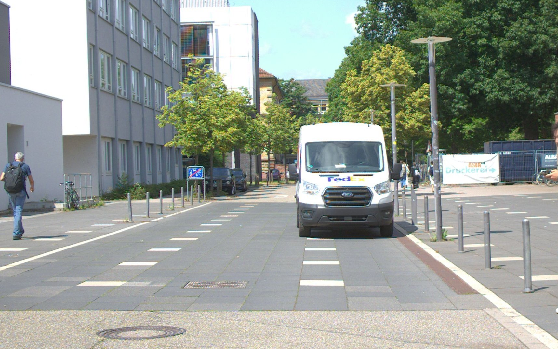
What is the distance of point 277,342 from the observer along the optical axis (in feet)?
31.3

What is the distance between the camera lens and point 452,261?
16879mm

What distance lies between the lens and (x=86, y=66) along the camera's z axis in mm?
51829

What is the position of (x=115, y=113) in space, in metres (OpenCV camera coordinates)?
(-8.16, -3.01, 55.64)

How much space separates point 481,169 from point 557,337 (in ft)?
189

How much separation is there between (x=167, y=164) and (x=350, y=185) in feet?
176

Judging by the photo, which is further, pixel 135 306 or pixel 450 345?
pixel 135 306

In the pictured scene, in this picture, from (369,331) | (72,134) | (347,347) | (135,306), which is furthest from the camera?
(72,134)

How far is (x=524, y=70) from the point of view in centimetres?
6997

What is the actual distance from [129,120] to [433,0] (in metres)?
22.5

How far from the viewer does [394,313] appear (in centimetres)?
1129

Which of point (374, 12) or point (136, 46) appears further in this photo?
point (374, 12)

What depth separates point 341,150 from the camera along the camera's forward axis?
81.6ft

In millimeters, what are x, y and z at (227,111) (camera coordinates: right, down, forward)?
(-2410, -2935, 51843)

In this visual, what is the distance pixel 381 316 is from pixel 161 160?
61.5m

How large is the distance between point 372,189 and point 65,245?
20.3 ft

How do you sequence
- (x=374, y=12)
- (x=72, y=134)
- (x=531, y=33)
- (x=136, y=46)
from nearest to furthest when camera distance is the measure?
(x=72, y=134)
(x=136, y=46)
(x=531, y=33)
(x=374, y=12)

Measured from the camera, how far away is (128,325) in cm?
1052

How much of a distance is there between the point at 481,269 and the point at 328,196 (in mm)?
7414

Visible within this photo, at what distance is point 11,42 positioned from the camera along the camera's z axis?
1736 inches

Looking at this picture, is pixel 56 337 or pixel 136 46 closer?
pixel 56 337

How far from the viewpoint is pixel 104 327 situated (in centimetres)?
1036

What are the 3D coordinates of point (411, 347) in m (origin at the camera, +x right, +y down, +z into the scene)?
(1.09, 1.41, 9.12)
